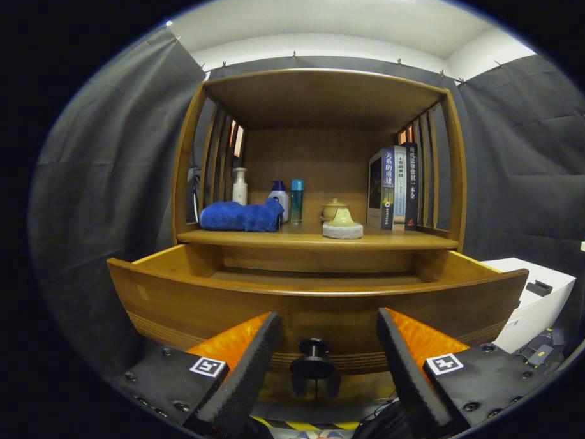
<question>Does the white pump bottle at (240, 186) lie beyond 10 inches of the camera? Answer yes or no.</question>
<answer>yes</answer>
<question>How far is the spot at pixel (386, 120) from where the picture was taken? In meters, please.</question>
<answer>0.530</answer>
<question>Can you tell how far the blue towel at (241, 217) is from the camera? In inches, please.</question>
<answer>17.4</answer>
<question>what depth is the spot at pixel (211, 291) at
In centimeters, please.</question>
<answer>17.7</answer>
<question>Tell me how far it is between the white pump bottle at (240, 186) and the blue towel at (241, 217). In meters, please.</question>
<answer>0.232</answer>
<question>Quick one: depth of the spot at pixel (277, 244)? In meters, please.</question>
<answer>0.364</answer>
